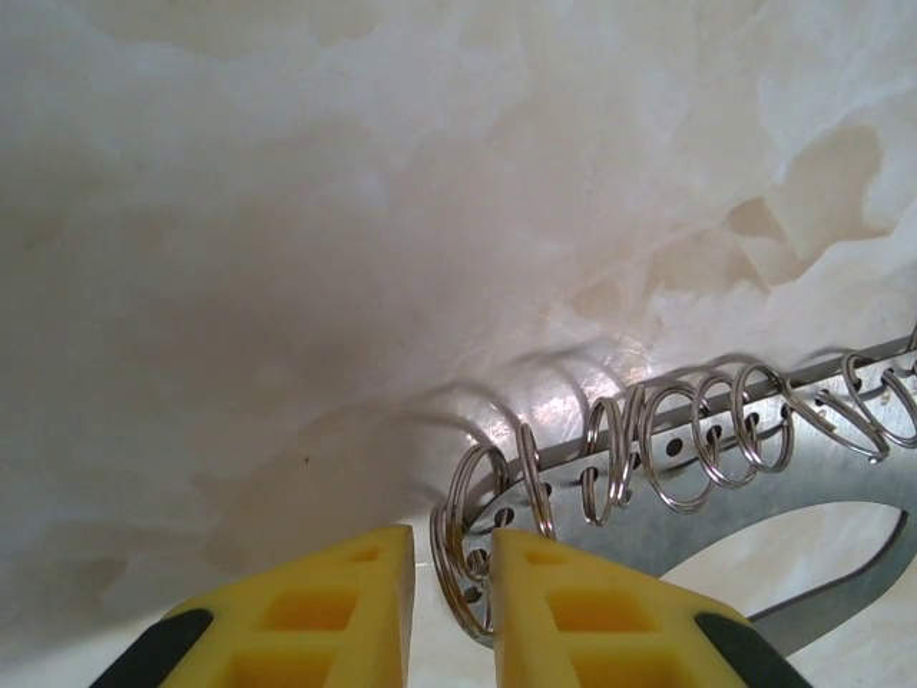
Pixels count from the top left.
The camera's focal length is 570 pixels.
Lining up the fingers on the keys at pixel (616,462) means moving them 33 millimetres right and 2 millimetres up.
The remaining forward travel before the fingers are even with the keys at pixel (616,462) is 22 millimetres.
